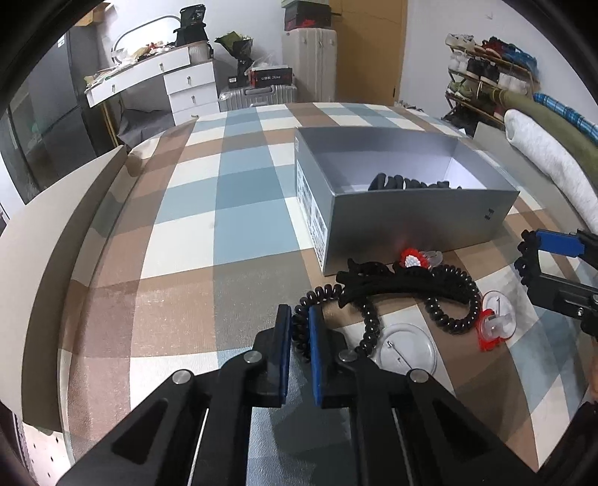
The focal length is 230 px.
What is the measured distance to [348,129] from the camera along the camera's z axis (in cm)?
16.7

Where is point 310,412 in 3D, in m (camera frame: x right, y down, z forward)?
(0.006, 0.080, 0.097)

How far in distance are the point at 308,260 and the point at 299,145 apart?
83mm

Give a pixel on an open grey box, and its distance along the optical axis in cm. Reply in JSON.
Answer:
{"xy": [419, 221], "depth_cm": 12.6}

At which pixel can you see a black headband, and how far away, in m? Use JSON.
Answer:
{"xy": [378, 286], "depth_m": 0.130}

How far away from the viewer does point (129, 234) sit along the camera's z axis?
0.589 feet

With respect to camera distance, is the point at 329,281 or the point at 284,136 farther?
the point at 284,136

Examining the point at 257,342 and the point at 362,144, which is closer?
the point at 257,342

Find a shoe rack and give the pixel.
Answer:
[486,75]

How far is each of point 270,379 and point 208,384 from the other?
0.073 feet

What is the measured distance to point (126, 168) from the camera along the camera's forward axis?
238 millimetres

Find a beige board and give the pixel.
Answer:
(56, 232)

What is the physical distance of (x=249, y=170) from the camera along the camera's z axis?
0.240m

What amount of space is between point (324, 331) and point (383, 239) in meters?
0.069

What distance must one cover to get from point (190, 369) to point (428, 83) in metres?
2.376

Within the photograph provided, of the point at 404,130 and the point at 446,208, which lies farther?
the point at 404,130

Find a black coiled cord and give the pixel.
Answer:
[474,304]

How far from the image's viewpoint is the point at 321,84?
4.145ft

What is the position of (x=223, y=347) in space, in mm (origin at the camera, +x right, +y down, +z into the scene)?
(-43, 52, 119)

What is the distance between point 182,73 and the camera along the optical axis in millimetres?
981

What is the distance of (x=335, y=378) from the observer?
0.071 m

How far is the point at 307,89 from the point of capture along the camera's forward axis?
1.274m
